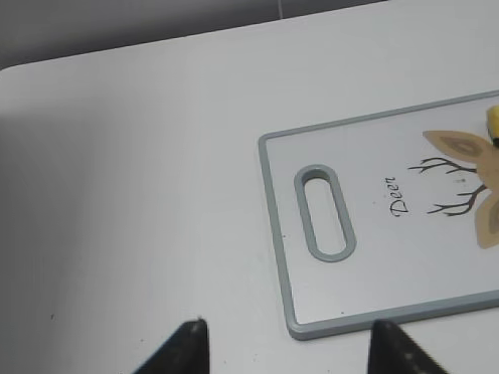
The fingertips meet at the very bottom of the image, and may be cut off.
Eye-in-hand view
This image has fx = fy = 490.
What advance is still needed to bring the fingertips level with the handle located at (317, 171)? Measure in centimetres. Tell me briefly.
34.6cm from the fingertips.
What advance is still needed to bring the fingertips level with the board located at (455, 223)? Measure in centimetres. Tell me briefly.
27.7cm from the fingertips.
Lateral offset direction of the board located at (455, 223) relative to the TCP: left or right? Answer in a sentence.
It's right for the board located at (455, 223).
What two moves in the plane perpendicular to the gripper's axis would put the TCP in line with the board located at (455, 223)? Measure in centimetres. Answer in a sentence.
Move 14.0cm right and 6.8cm down.
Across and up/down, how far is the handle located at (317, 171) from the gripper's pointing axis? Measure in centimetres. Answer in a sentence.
You'd move 3.3cm right and 4.2cm down.
